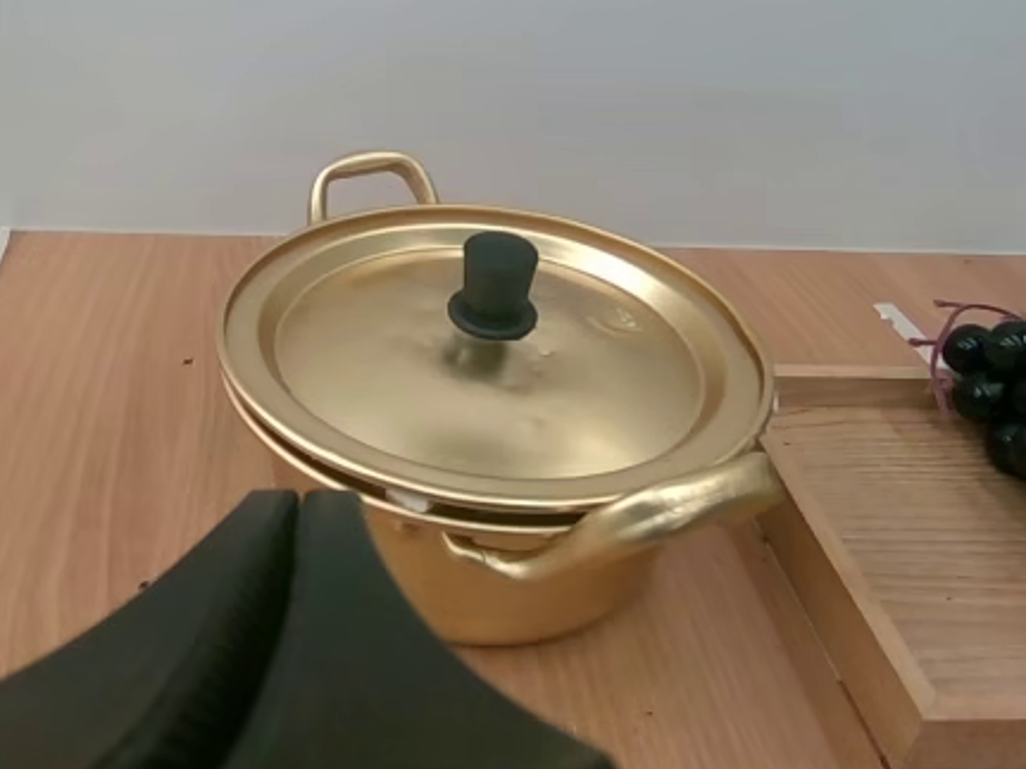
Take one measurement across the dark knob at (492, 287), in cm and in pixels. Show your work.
True size ≈ 3.2 cm
Endpoints: (492, 232), (492, 339)
Apparent size = 339 − 232 = 107 px
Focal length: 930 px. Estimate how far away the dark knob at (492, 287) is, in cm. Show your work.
Depth = focal length × true size / apparent size = 930 × 3.2 / 107 = 27.8 cm
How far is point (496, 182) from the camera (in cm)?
48.8
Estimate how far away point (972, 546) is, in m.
0.312
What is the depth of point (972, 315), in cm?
46.8
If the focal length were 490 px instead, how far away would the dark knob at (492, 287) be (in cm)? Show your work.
Depth = focal length × true size / apparent size = 490 × 3.2 / 107 = 14.7 cm
